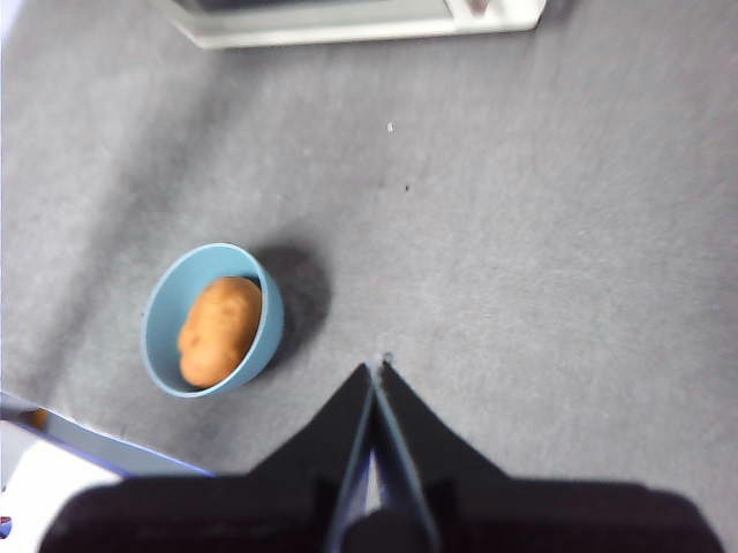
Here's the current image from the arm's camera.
**Question:** Along the viewing direction, how far away is the spot at pixel 607,28? Roughly is fine.
**Answer:** Somewhere near 388 mm.

**Question:** Depth to the spot at pixel 473,317, please. Roughly is fine.
**Answer:** Maybe 366 mm.

**Question:** Need depth of the spot at pixel 180,444 from the camera. Roughly is fine.
**Answer:** The spot at pixel 180,444 sits about 442 mm away.

**Question:** How far away from the viewer does the spot at pixel 554,74 sit? Roughly is fine.
**Answer:** The spot at pixel 554,74 sits about 396 mm away.

**Question:** Which one's further back, the spot at pixel 74,287 or the spot at pixel 379,421?
**Answer:** That's the spot at pixel 74,287.

**Question:** Range to the spot at pixel 502,183? Roughly is fine.
**Answer:** Roughly 388 mm.

